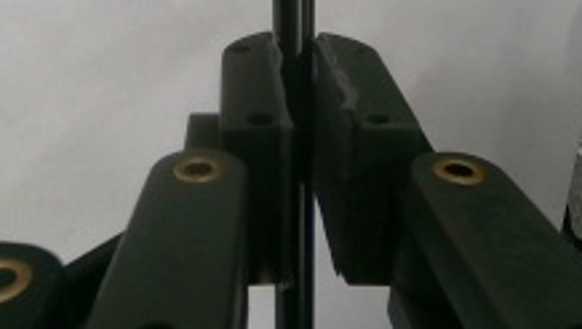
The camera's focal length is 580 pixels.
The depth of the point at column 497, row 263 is 62 mm.
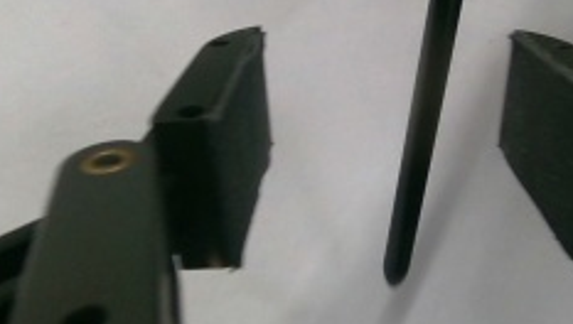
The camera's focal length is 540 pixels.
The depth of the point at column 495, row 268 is 186 mm.
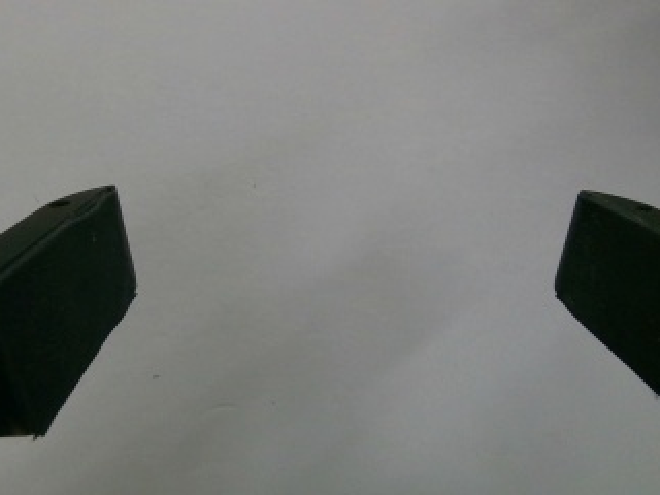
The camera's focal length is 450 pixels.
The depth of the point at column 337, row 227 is 185 mm.
